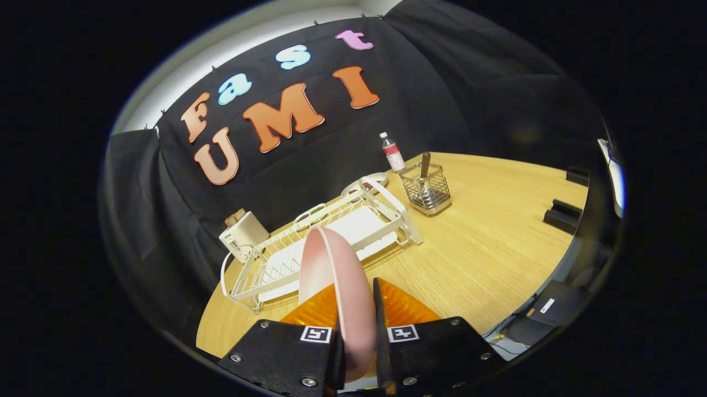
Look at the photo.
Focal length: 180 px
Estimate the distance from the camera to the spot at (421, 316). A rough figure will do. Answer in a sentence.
The spot at (421, 316) has a depth from the camera of 0.08 meters.
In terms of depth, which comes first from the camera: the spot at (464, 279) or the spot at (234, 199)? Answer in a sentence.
Of the spot at (464, 279) and the spot at (234, 199), the lower depth value goes to the spot at (464, 279).
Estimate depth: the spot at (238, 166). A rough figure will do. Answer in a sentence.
The depth of the spot at (238, 166) is 0.75 meters.
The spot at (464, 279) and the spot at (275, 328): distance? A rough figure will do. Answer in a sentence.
The segment joining the spot at (464, 279) and the spot at (275, 328) has a length of 0.22 meters.
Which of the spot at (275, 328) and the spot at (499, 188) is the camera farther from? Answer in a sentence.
For the spot at (275, 328) versus the spot at (499, 188), the deeper object is the spot at (499, 188).
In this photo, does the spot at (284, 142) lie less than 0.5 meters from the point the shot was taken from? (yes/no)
no
